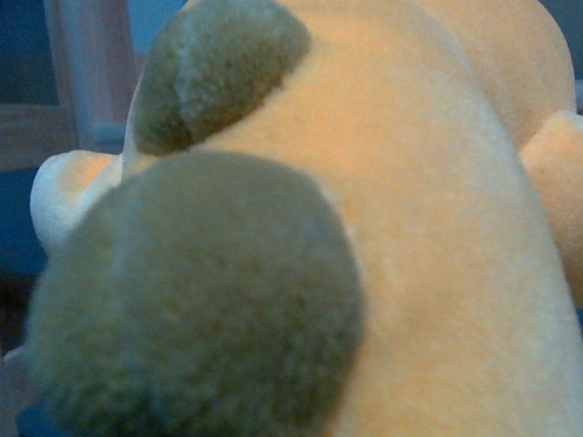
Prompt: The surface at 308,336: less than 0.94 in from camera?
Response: No.

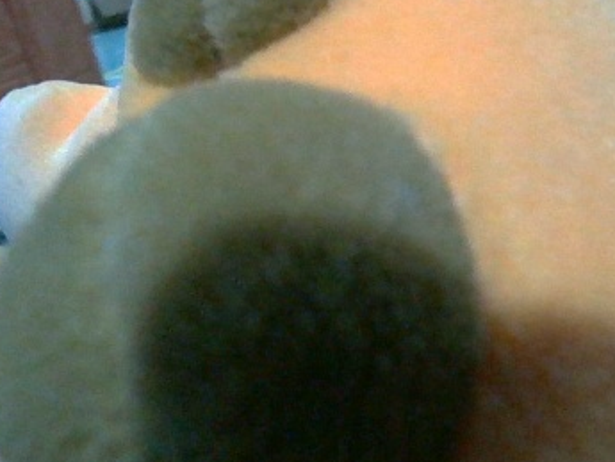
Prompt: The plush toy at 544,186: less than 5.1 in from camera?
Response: Yes.

